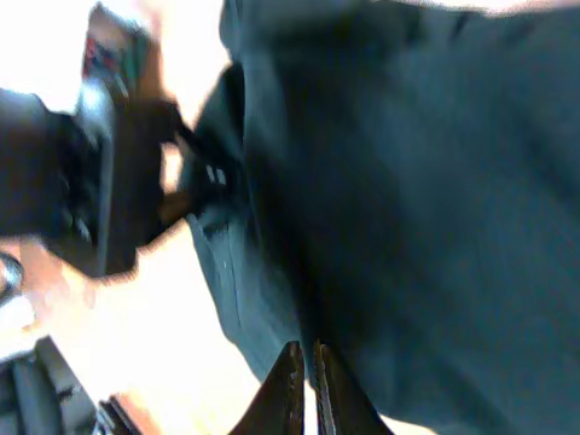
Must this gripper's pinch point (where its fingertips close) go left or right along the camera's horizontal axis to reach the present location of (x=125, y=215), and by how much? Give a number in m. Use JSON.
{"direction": "left", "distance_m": 0.061}

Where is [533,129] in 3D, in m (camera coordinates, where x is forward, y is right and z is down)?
(0.148, 0.097, -0.035)

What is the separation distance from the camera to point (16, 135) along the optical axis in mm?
132

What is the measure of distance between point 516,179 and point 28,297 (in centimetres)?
83.8

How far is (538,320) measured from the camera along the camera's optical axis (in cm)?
15.7

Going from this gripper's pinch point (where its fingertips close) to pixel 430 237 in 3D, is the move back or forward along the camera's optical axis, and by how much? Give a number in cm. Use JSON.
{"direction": "forward", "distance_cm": 8.8}

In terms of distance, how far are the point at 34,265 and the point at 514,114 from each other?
769mm

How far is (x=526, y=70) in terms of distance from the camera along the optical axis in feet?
0.481

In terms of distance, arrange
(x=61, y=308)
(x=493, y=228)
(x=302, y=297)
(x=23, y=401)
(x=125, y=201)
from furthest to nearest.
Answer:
(x=23, y=401), (x=61, y=308), (x=302, y=297), (x=493, y=228), (x=125, y=201)

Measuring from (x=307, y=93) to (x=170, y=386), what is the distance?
34.1 centimetres

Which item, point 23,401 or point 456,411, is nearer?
point 456,411

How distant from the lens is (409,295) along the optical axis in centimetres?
19.0

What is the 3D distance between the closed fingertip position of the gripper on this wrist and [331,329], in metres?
0.125

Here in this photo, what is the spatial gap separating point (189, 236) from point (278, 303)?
6.33 inches

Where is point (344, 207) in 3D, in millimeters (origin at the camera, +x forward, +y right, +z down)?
(207, 30, -5)

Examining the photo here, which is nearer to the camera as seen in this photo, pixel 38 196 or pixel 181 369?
pixel 38 196

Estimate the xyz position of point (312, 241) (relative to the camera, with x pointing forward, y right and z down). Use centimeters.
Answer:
(21.9, 1.3, 1.3)

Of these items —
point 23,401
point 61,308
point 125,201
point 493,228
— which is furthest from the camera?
point 23,401

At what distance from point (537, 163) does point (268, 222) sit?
0.136 meters

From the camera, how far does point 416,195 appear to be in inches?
7.23

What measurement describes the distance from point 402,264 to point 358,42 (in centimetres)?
11.2

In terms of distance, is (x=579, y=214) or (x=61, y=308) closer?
(x=579, y=214)

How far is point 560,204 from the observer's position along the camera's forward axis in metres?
0.148

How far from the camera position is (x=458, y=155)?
16.9 cm

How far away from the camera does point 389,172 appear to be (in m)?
0.190

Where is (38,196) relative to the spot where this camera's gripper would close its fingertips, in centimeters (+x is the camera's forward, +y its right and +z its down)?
(4.0, -8.9, -4.2)

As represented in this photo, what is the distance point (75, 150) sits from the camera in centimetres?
13.6
